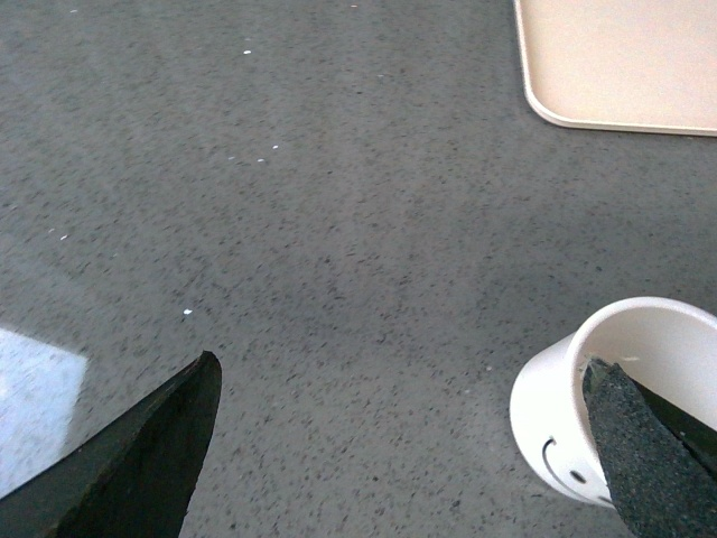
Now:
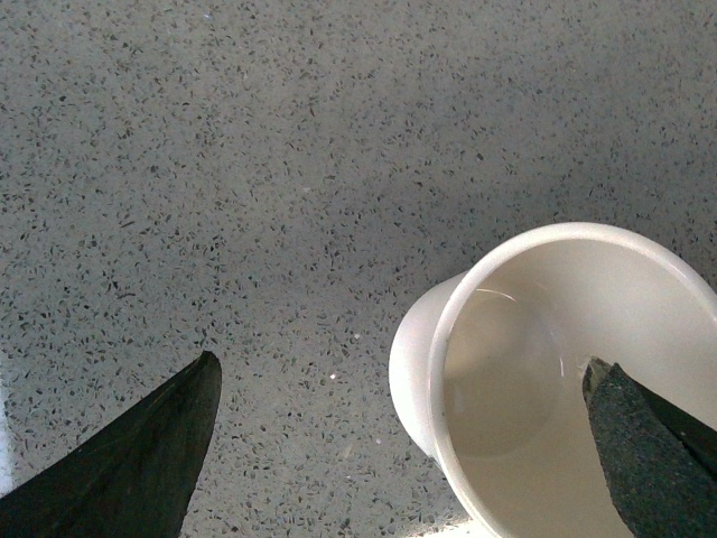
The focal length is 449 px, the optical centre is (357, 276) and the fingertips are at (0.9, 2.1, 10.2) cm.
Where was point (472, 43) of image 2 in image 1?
[603, 193]
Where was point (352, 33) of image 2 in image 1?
[519, 170]
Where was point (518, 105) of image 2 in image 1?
[632, 240]
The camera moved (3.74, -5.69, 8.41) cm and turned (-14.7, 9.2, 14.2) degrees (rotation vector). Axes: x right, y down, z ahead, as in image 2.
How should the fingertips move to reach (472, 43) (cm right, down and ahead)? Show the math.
Match in image 1: (603, 193)
Lens distortion: small, but there's too little parallax to triangulate reliably
Estimated depth ≈ 22.8 cm
Right of the camera ≈ 5.9 cm
Down from the camera ≈ -12.0 cm
From the fingertips = (right, down, depth) - fingertips = (5.9, -12.0, 22.8) - (0.9, 2.1, 10.2) = (5.0, -14.1, 12.6) cm
Between the fingers? no
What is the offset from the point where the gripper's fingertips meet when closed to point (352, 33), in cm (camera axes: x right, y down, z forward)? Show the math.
Match in image 1: (519, 170)
Lens distortion: small
With the camera's turn undone = (519, 170) rotated by (14.7, -9.2, -14.2) degrees = (407, 14)
Parallax in x = 407 - 352 = 55 px
Pixels from centre = 407 - 357 = 50 px
Depth = (focal length * move right - pixels from centre * move ahead) / parallax = (449 * 3.74 - 50 * 8.41) / 55 = (1679.26 - 420.5) / 55 = 1258.76 / 55 = 22.9 cm
Right of the camera = (x - centre x) * depth / focal length = (352 - 357) * 22.9 / 449 = -0.3 cm
Down from the camera = (y - centre y) * depth / focal length = (33 - 276) * 22.9 / 449 = -12.4 cm
From the fingertips = (right, down, depth) - fingertips = (-0.3, -12.4, 22.9) - (0.9, 2.1, 10.2) = (-1.2, -14.5, 12.7) cm
Between the fingers? no
